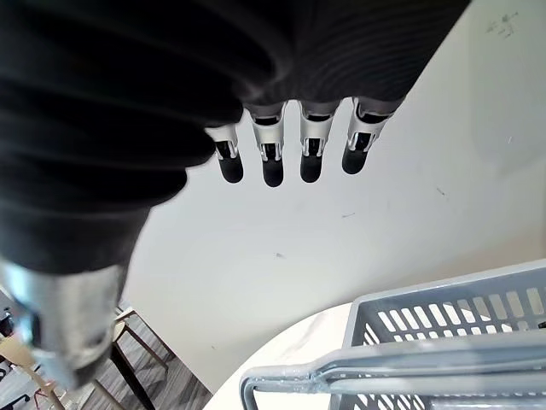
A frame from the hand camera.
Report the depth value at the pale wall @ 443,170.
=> 17.9 inches
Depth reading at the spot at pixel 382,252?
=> 21.2 inches
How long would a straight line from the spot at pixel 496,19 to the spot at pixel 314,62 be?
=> 20.0 inches
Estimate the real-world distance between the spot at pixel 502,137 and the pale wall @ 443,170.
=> 3.8 inches
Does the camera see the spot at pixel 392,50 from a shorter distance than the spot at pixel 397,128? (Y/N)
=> Y
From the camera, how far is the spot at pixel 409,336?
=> 13.7 inches
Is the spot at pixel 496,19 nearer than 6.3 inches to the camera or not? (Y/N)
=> N
